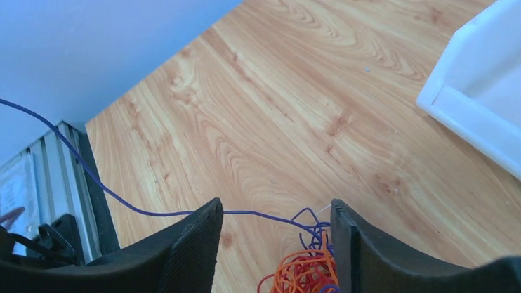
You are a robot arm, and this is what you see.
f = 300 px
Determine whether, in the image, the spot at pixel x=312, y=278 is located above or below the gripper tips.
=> below
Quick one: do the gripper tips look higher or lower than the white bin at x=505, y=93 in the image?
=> lower
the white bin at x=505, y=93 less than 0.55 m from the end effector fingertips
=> yes
